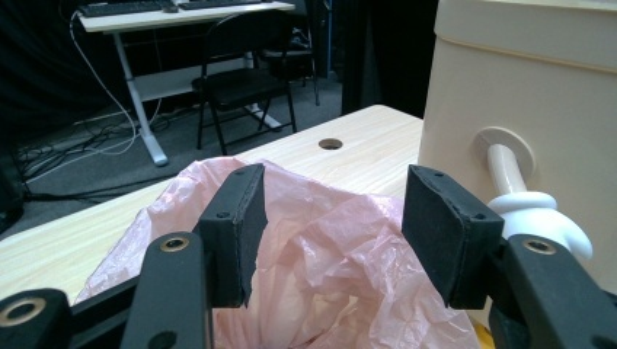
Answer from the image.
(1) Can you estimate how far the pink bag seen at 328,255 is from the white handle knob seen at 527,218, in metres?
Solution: About 0.10 metres
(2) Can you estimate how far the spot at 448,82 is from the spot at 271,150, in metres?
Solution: About 0.48 metres
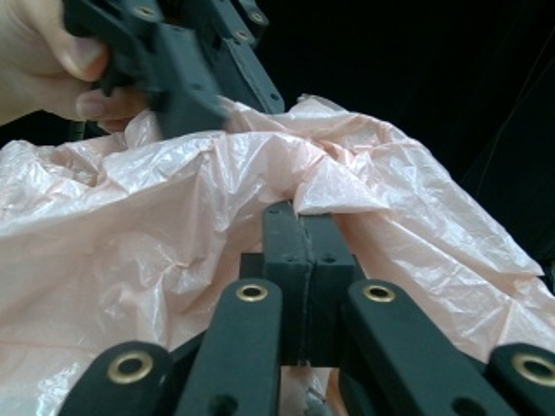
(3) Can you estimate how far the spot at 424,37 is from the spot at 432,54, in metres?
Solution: About 0.11 metres
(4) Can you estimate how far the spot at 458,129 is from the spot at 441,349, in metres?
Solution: About 1.73 metres
